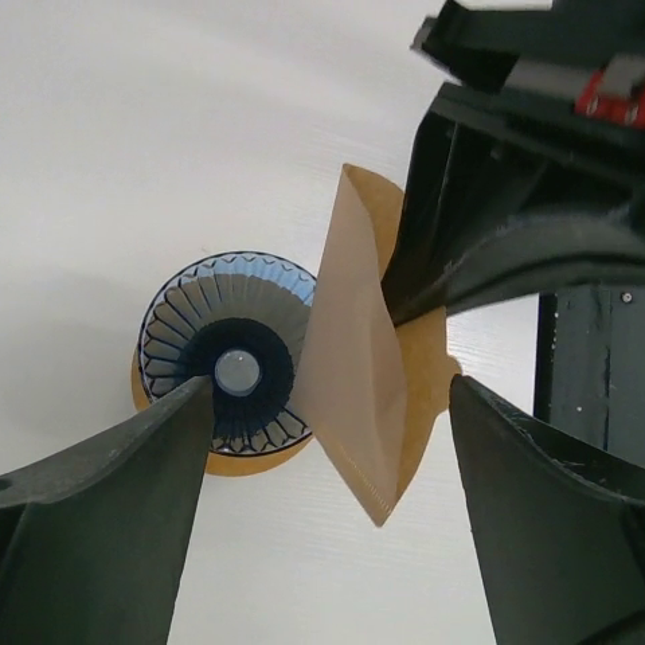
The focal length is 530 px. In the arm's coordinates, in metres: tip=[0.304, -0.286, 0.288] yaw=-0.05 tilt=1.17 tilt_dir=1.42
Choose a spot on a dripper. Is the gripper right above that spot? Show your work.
Dripper: at (192, 323)
Spot straight below the gripper: (272, 433)
Gap right in the picture ≈ -0.046 m
Gap up in the picture ≈ 0.052 m
Picture right, in the arm's axes = (cos(yaw), sin(yaw)) = (cos(-0.05), sin(-0.05)) = (0.999, -0.050)
Picture up, in the arm's axes = (-sin(yaw), cos(yaw)) = (0.050, 0.999)
Move = gap right × picture right + gap up × picture up = -0.046 × (0.999, -0.050) + 0.052 × (0.050, 0.999) = (-0.043, 0.054) m
Goal = tip + move = (0.304, -0.286) + (-0.043, 0.054) = (0.261, -0.232) m
Length of the move = √((-0.043)² + 0.054²) = 0.069 m
Lined up (within 0.02 m)? 0.069 ≥ 0.02, so no
